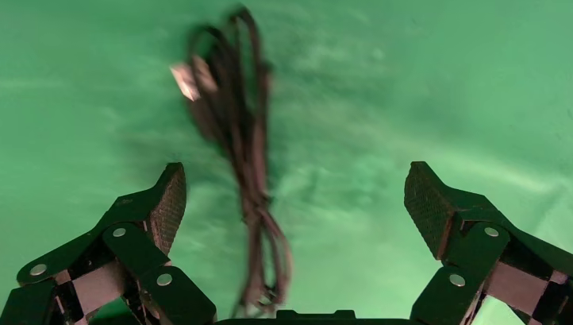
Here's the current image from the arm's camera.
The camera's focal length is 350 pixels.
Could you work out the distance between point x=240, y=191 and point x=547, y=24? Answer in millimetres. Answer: 163 millimetres.
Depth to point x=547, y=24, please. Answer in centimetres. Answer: 16.2 centimetres.
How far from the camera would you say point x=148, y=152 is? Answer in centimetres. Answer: 15.4 centimetres.
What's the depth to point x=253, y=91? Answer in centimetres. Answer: 15.0 centimetres.
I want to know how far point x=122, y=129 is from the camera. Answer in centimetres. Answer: 14.8 centimetres.
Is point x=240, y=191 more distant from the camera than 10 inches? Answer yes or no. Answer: No.
